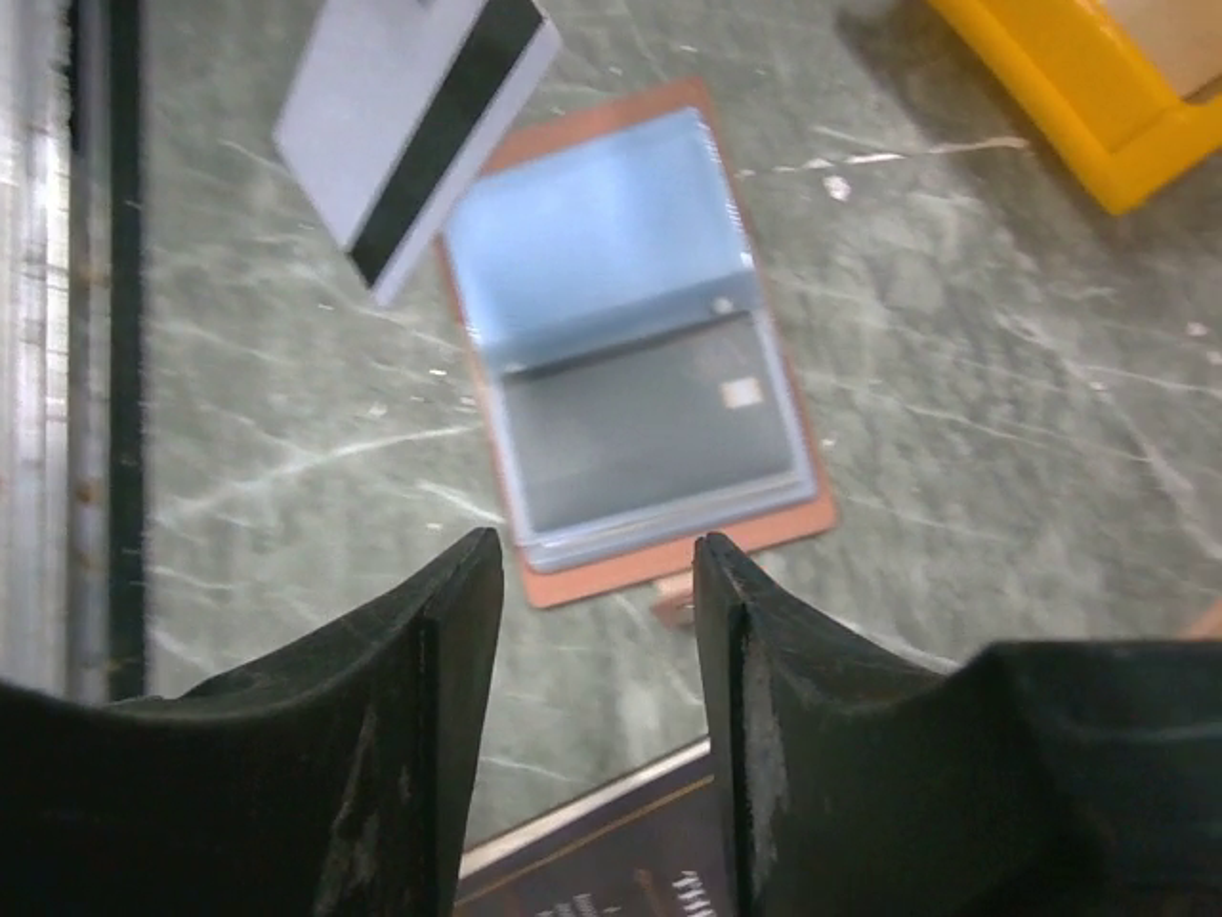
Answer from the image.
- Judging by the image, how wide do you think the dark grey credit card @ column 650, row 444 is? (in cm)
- About 5.2 centimeters, judging by the image.
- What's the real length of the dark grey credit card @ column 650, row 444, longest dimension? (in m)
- About 0.085 meters.
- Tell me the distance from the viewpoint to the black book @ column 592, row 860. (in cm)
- I'd estimate 22.6 centimeters.
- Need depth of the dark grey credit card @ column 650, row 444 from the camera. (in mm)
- 240 millimeters from the camera.
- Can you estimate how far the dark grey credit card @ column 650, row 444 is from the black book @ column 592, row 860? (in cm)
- Looks like 12.8 centimeters.
